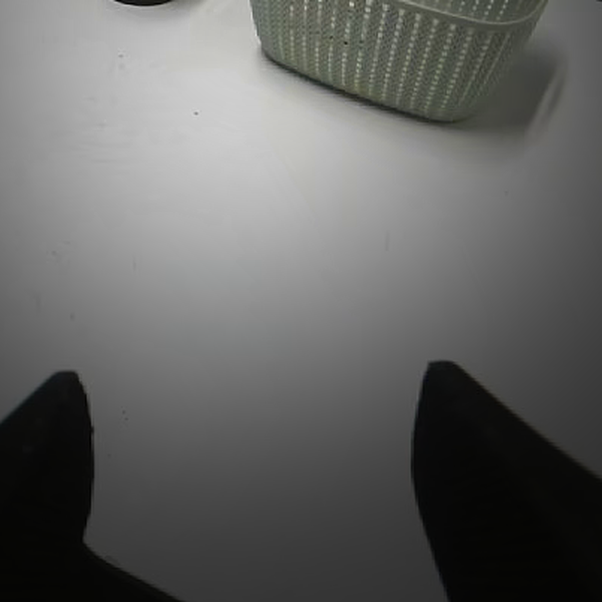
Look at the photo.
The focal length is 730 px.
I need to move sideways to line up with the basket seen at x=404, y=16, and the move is 9.8cm right.
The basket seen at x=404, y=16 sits 45.7cm from the camera.
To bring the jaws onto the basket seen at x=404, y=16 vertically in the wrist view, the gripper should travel 2.8cm up.
